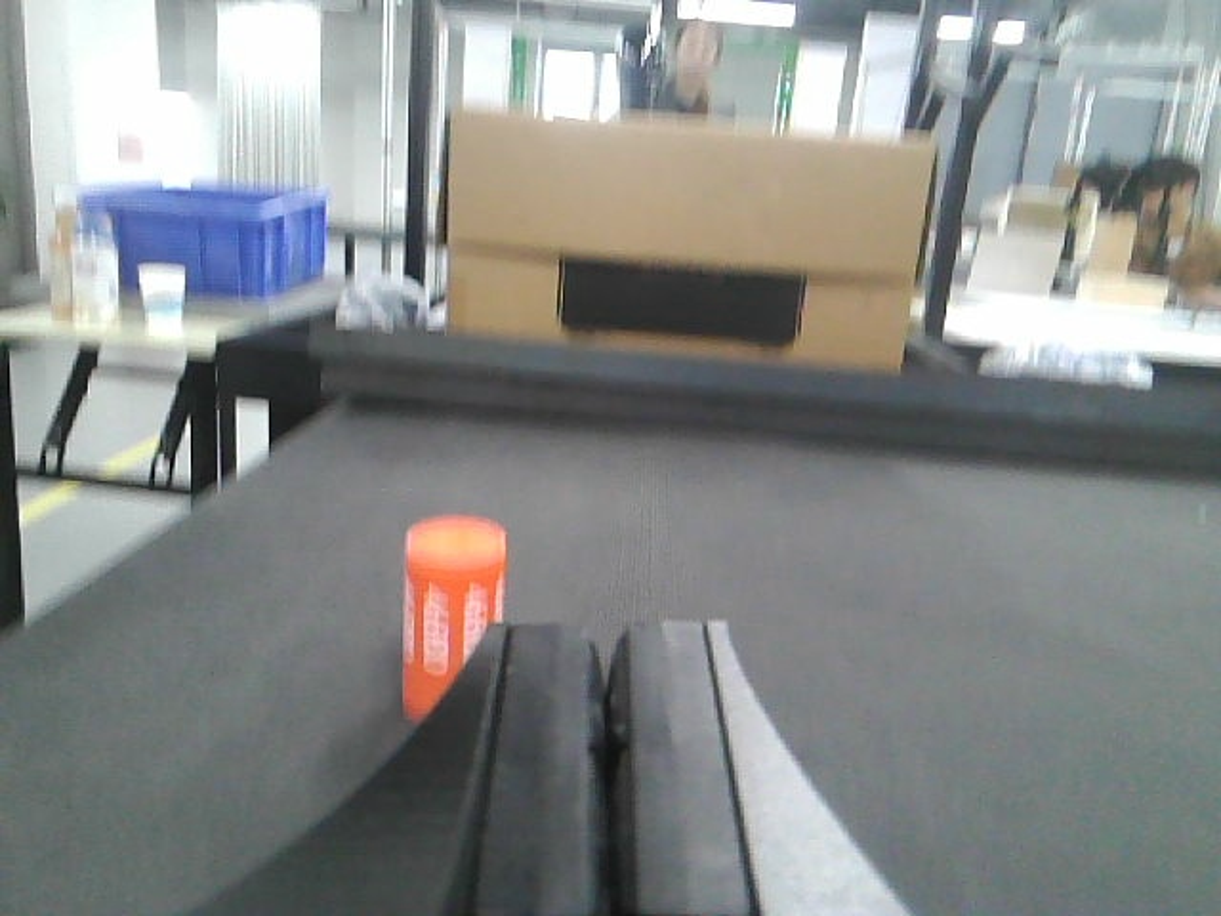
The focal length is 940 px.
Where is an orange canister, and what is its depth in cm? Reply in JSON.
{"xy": [455, 615], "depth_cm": 41.2}
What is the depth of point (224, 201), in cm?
181.6
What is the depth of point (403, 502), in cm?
70.1
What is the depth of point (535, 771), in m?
0.08
